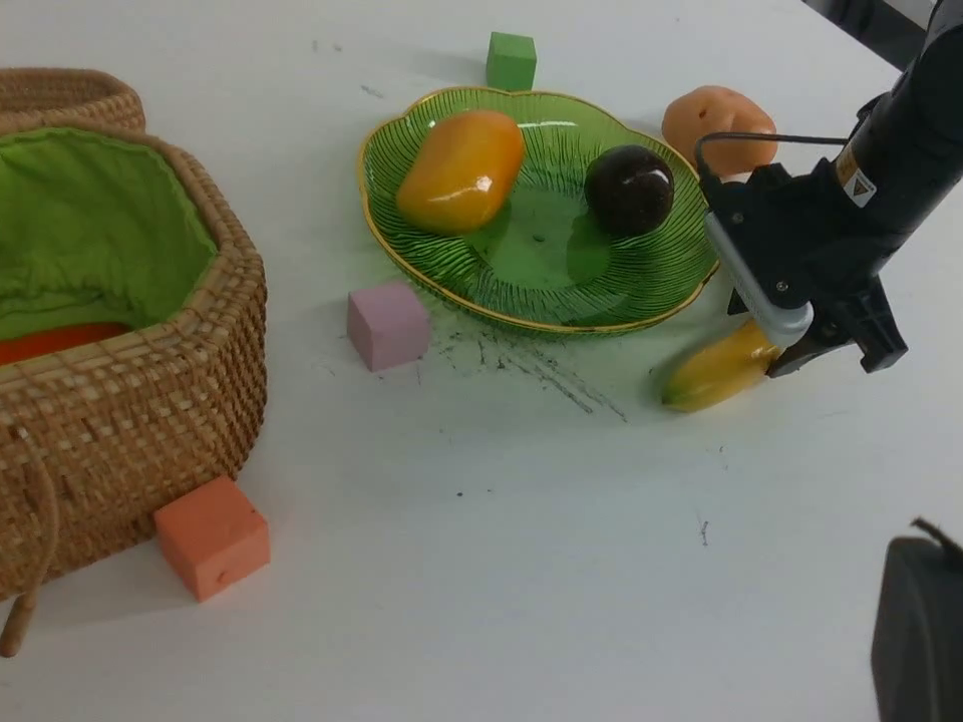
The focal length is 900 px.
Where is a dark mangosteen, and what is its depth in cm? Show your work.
Pixel: (629, 188)
Edge pixels: (610, 150), (651, 231)
Size in pixels = sqrt((651 - 610)^2 + (231 - 150)^2) = 91 px
Real size ≈ 6.1 cm
Depth = focal length * real size / size in pixels = 900 * 6.1 / 91 = 60.3 cm
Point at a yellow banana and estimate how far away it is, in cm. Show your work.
Pixel: (710, 372)
Edge pixels: (703, 345), (732, 395)
Size in pixels = sqrt((732 - 703)^2 + (395 - 345)^2) = 58 px
Real size ≈ 3.5 cm
Depth = focal length * real size / size in pixels = 900 * 3.5 / 58 = 54.3 cm
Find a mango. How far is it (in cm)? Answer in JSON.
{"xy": [459, 170], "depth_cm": 57.9}
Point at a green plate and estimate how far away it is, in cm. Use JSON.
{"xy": [551, 261], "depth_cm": 61.1}
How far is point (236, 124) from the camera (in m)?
0.637
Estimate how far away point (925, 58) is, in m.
0.407
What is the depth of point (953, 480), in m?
0.588
